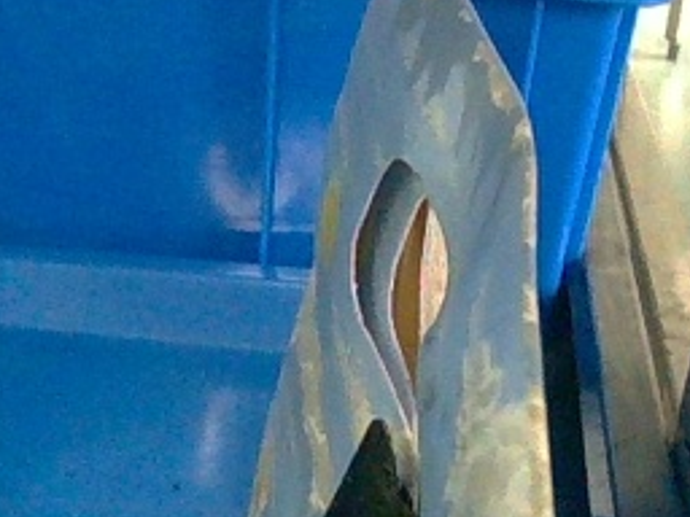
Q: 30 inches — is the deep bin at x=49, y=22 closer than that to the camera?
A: Yes
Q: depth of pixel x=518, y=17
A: About 15.5 inches
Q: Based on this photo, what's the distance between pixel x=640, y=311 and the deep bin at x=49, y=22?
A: About 10.4 inches
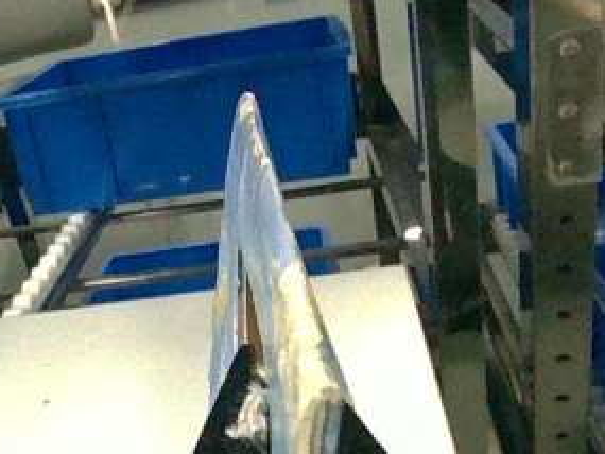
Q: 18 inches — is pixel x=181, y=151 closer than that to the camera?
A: No
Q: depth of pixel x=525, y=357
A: About 29.6 inches
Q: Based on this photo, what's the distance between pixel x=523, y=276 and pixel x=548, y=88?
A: About 6.1 inches
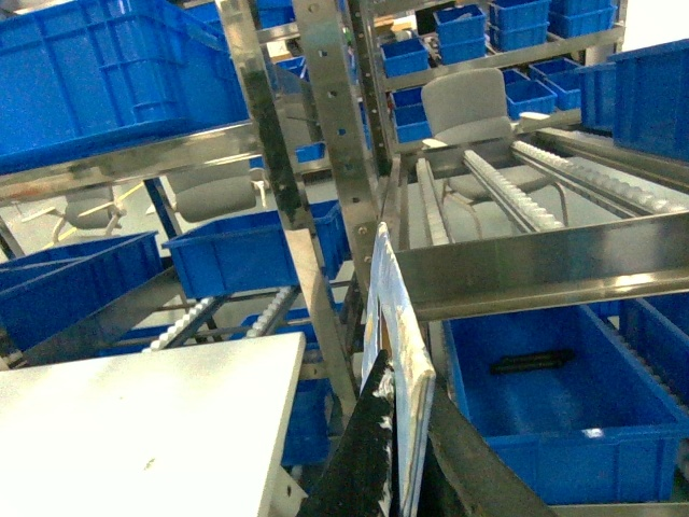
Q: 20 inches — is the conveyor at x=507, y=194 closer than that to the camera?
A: No
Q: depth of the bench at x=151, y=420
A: About 23.9 inches
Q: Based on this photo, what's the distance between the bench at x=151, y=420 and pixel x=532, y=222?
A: About 24.7 inches
